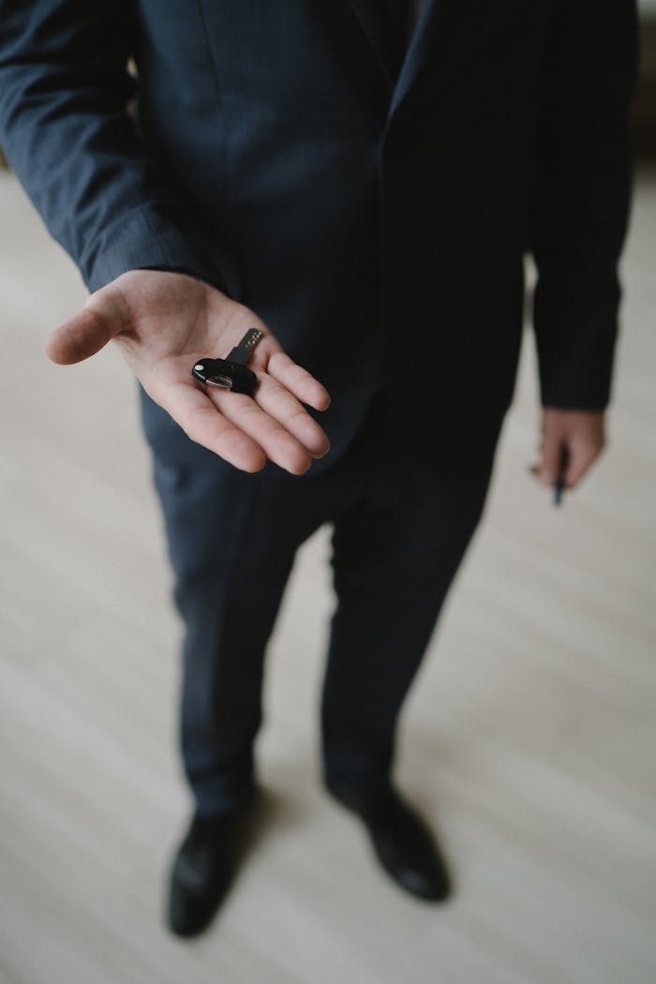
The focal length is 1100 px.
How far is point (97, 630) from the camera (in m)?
1.786
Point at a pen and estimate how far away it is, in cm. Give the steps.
Position in the image: (560, 476)
Opposite edges: (557, 505), (564, 446)
Span in pixels = √((564 − 557)² + (505 − 446)²) = 59 px
Physical span ≈ 7.3 cm
Distance from the camera = focal length × physical span ÷ span in pixels = 1100 × 7.3 ÷ 59 = 136.1 cm
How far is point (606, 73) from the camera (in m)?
1.091
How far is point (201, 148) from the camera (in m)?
1.023
